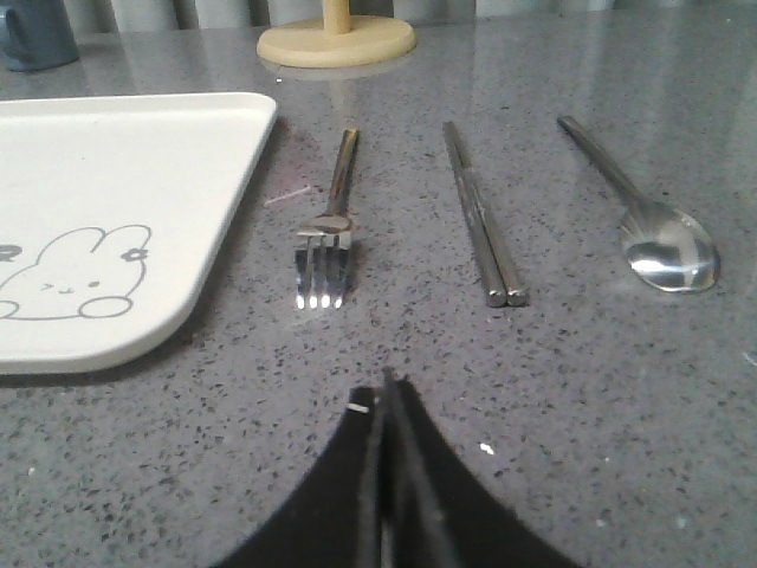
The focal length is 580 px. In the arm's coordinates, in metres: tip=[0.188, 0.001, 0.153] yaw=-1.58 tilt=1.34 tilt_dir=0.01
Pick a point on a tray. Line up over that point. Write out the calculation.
Tray: at (83, 226)
Going straight down, the gripper lands at: (405, 561)
Error right in the picture: about -0.149 m
Error up in the picture: about 0.169 m
Picture right, in the arm's axes = (cos(yaw), sin(yaw)) = (cos(-1.58), sin(-1.58)) = (-0.009, -1.000)
Picture up, in the arm's axes = (-sin(yaw), cos(yaw)) = (1.000, -0.009)
Move = error right * picture right + error up * picture up = -0.149 * (-0.009, -1.000) + 0.169 * (1.000, -0.009) = (0.170, 0.147) m
New position = tip + move = (0.188, 0.001) + (0.170, 0.147) = (0.358, 0.148) m
Length of the move = sqrt(0.170^2 + 0.147^2) = 0.225 m
Lined up already (within 0.02 m)? 0.225 >= 0.02, so no
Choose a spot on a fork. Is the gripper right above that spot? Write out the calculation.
Fork: at (328, 231)
Going straight down, the gripper lands at: (405, 561)
Error right in the picture: about -0.024 m
Error up in the picture: about 0.121 m
Picture right, in the arm's axes = (cos(yaw), sin(yaw)) = (cos(-1.58), sin(-1.58)) = (-0.009, -1.000)
Picture up, in the arm's axes = (-sin(yaw), cos(yaw)) = (1.000, -0.009)
Move = error right * picture right + error up * picture up = -0.024 * (-0.009, -1.000) + 0.121 * (1.000, -0.009) = (0.121, 0.023) m
New position = tip + move = (0.188, 0.001) + (0.121, 0.023) = (0.309, 0.024) m
Length of the move = sqrt(0.121^2 + 0.023^2) = 0.123 m
Lined up (within 0.02 m)? 0.123 >= 0.02, so no
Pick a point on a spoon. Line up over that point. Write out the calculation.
Spoon: at (657, 231)
Going straight down, the gripper lands at: (405, 561)
Error right in the picture: about 0.114 m
Error up in the picture: about 0.140 m
Picture right, in the arm's axes = (cos(yaw), sin(yaw)) = (cos(-1.58), sin(-1.58)) = (-0.009, -1.000)
Picture up, in the arm's axes = (-sin(yaw), cos(yaw)) = (1.000, -0.009)
Move = error right * picture right + error up * picture up = 0.114 * (-0.009, -1.000) + 0.140 * (1.000, -0.009) = (0.139, -0.115) m
New position = tip + move = (0.188, 0.001) + (0.139, -0.115) = (0.327, -0.114) m
Length of the move = sqrt(0.139^2 + (-0.115)^2) = 0.180 m
Lined up already (within 0.02 m)? 0.180 >= 0.02, so no
